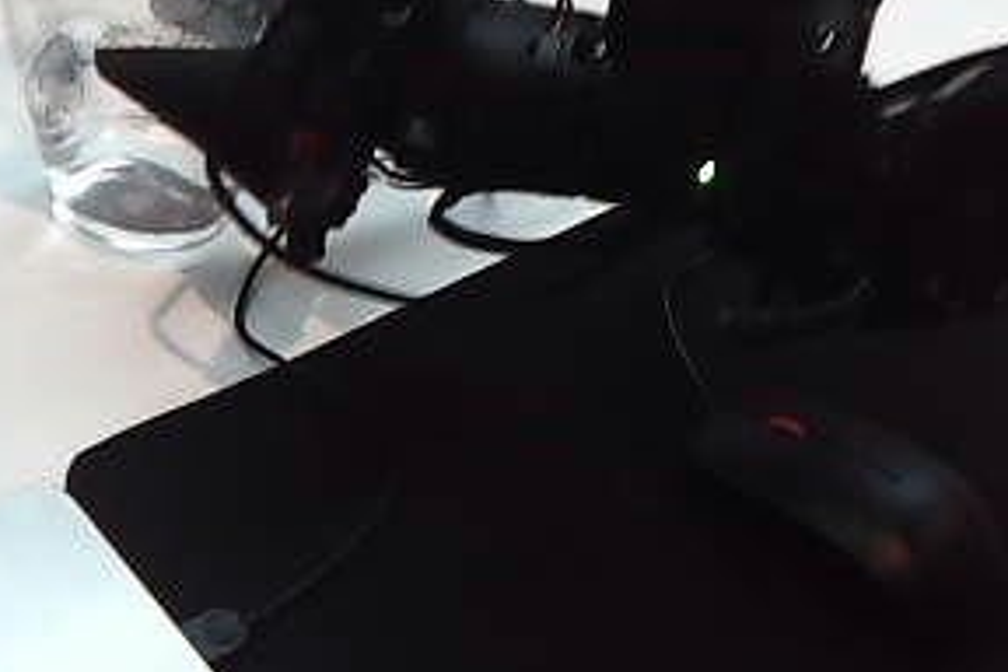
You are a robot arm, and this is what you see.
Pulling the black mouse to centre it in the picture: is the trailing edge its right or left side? right
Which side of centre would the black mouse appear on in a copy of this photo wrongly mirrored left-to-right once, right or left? left
